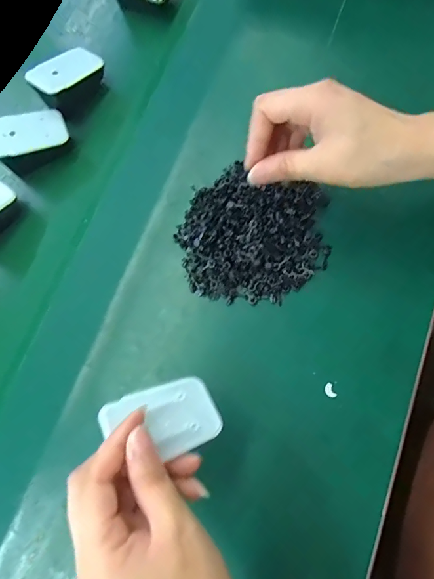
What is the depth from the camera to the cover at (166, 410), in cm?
25.5
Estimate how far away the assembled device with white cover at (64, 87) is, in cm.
40.3
